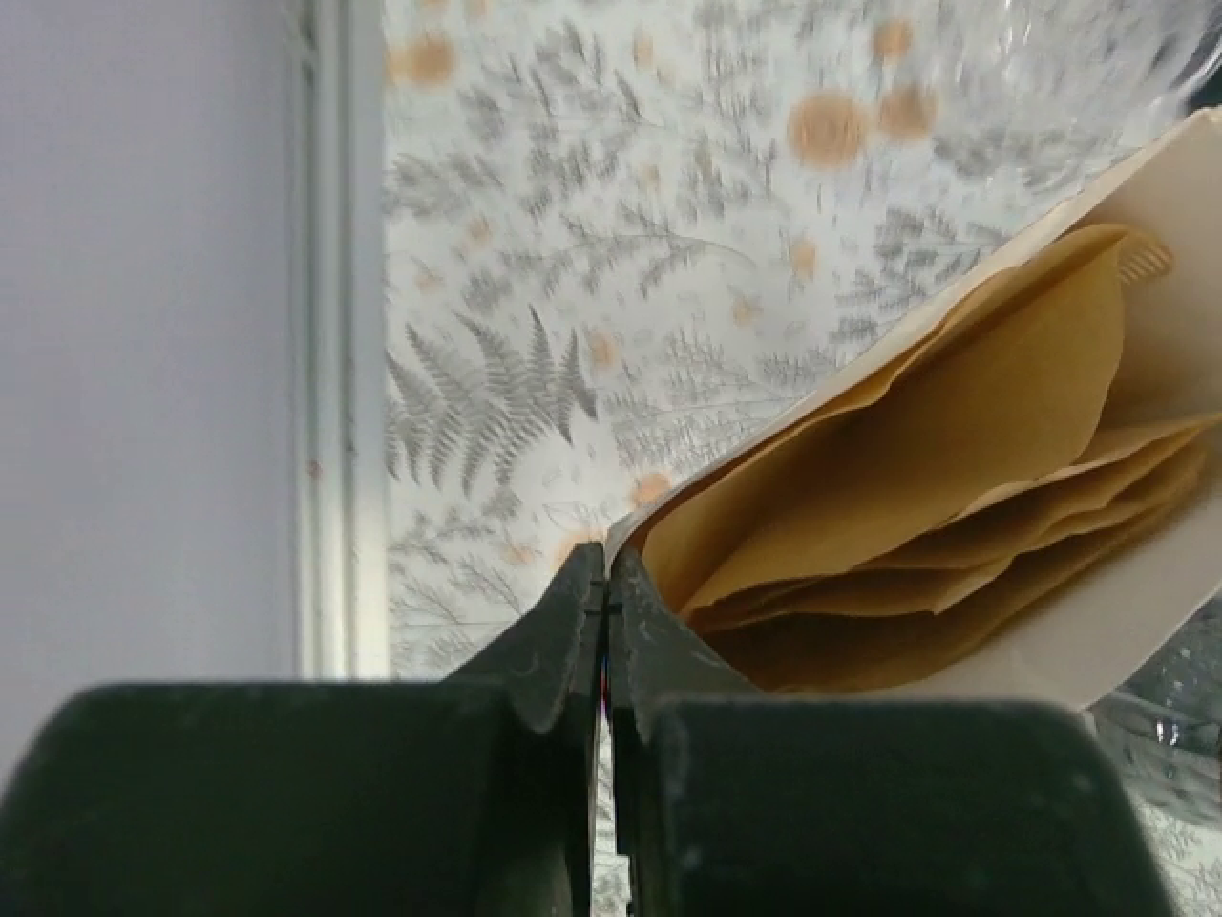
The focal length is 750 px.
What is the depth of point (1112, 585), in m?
0.130
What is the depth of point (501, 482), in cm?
41.6
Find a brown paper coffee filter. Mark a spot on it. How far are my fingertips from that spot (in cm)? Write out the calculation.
Where the fingertips would meet: pixel (604, 562), depth ≈ 14.9 cm
Brown paper coffee filter: pixel (1007, 405), depth ≈ 13.6 cm
Ahead = object depth − fingertip depth = 13.6 − 14.9 = -1.3 cm
Right of the fingertips ≈ 7.4 cm
Down from the fingertips ≈ -3.0 cm
Total distance = √(ahead² + right² + down²) = √((-1.3)² + 7.4² + (-3.0)²) = 8.1 cm
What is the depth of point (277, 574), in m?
0.463
